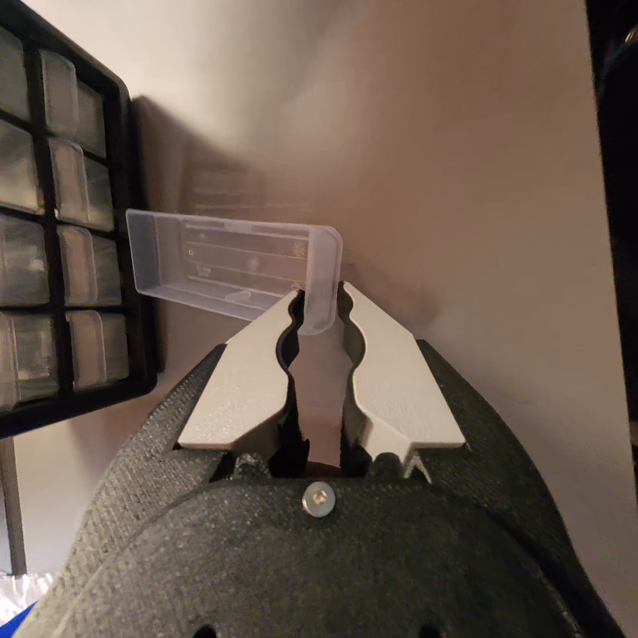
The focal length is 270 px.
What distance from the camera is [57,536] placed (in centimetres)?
30.0

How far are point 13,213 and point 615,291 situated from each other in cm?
33.7

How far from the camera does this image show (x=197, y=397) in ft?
0.247

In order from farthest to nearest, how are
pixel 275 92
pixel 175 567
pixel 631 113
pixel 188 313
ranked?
pixel 188 313 → pixel 275 92 → pixel 631 113 → pixel 175 567

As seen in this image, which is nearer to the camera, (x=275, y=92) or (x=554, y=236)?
(x=554, y=236)

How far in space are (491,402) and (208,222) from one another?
0.717 ft

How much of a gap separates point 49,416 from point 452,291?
255 millimetres

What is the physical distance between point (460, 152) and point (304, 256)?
0.355 feet

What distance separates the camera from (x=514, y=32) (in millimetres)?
141

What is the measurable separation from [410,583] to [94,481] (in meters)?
0.363

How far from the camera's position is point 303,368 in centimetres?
19.2

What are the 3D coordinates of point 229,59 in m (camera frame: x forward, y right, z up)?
(0.201, -0.067, 0.195)

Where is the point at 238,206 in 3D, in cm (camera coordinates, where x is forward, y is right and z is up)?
(20.5, -6.2, 8.6)

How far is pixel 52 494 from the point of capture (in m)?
0.301

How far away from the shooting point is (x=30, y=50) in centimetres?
17.7

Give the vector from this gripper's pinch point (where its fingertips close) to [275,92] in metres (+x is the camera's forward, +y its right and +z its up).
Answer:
(0.038, -0.031, 0.145)

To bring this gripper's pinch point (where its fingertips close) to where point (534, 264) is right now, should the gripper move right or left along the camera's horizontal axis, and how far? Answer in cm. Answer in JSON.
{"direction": "right", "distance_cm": 11.5}

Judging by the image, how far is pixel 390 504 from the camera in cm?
5.0

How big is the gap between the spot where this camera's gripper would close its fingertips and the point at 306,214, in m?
0.067

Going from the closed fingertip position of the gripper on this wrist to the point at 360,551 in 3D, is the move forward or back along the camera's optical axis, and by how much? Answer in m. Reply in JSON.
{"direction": "back", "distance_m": 0.108}

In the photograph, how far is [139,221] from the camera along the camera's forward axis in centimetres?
19.8

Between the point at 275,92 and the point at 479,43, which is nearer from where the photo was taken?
the point at 479,43

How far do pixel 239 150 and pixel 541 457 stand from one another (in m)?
0.278

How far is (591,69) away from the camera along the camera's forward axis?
0.432ft

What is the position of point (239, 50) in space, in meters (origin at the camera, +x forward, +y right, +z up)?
(0.198, -0.059, 0.199)

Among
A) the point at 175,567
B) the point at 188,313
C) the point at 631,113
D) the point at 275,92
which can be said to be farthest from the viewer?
the point at 188,313

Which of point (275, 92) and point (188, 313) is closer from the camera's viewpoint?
point (275, 92)
